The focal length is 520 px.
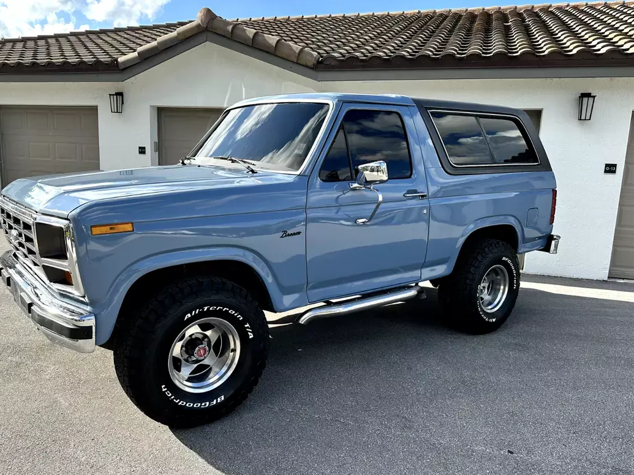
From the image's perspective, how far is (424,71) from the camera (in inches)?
304

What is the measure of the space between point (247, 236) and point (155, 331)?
0.81 m

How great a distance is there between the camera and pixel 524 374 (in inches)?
165

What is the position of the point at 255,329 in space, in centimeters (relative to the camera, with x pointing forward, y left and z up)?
(336, 41, -60)

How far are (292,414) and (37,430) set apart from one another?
1.60 metres

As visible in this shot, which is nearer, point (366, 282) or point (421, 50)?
point (366, 282)

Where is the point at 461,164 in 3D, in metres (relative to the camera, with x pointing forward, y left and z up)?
(4.72, -1.31, 0.66)

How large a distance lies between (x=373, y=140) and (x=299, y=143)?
650 millimetres

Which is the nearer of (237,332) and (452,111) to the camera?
(237,332)

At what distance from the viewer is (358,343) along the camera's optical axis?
189 inches

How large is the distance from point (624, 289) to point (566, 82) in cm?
306

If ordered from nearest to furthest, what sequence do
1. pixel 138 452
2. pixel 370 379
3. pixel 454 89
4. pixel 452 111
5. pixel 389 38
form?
pixel 138 452 < pixel 370 379 < pixel 452 111 < pixel 454 89 < pixel 389 38

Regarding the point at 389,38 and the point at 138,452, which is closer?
the point at 138,452

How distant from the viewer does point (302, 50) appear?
320 inches

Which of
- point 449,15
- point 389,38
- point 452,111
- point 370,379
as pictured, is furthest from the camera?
point 449,15

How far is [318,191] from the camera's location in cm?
365

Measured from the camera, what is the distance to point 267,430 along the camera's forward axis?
325cm

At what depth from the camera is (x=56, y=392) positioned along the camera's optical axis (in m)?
3.64

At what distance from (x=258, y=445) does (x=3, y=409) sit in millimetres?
1765

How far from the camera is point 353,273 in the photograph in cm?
395

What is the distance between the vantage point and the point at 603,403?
12.3 feet

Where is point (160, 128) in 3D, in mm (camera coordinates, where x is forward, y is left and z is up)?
(9765, 2945, 2047)

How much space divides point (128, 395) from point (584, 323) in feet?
15.6
